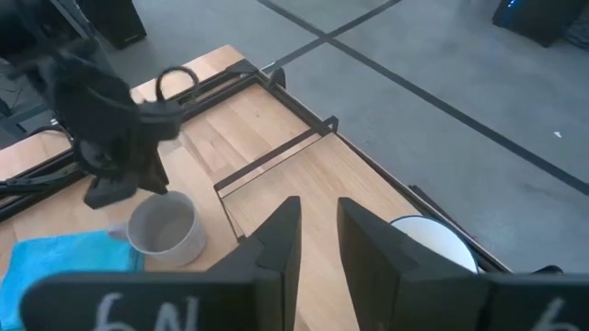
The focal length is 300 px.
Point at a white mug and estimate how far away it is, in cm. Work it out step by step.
Pixel: (164, 233)
Edge pixels: (140, 204), (185, 263)
Apparent size = sqrt((185 - 140)^2 + (263 - 204)^2) = 74 px
Physical size: about 11.5 cm
Depth = focal length * physical size / apparent size = 300 * 11.5 / 74 = 46.6 cm
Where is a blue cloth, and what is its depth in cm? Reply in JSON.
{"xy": [80, 252], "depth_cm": 50.1}
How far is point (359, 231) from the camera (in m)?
0.077
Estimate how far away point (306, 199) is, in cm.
39.7
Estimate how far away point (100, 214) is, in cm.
55.5
